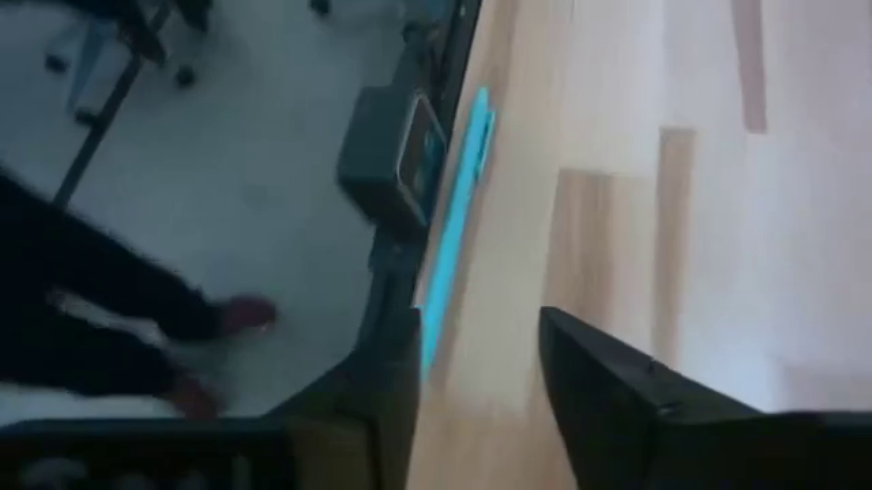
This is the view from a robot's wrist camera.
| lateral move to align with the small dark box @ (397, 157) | Left by 1 in. |
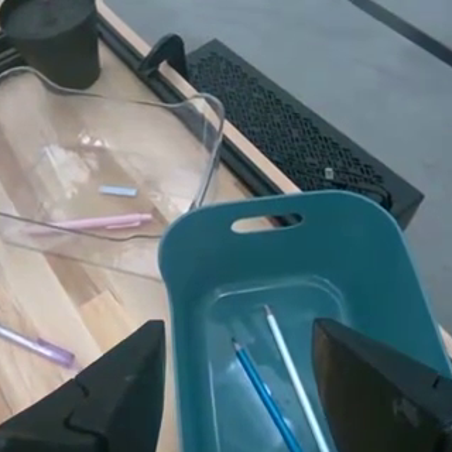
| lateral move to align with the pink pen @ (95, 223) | Left by 5 in. |
